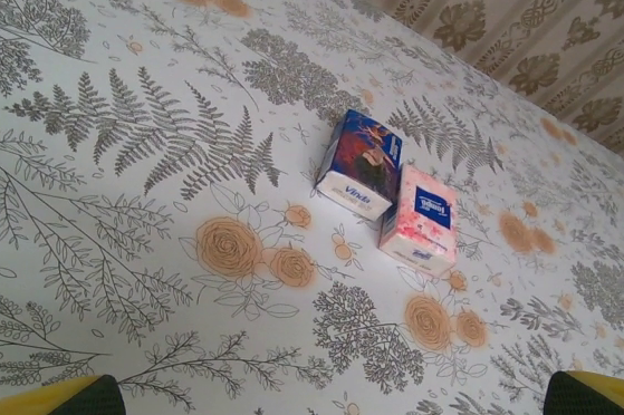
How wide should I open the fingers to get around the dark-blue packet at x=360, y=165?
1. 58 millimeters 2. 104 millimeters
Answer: 1.
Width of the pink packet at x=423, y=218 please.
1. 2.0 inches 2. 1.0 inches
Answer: 1.
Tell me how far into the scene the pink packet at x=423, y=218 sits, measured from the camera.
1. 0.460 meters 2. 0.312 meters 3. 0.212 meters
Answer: 2.
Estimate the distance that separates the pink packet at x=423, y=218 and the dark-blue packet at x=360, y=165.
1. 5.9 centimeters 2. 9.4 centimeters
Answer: 1.
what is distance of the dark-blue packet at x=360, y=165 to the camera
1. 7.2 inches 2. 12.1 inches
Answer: 2.
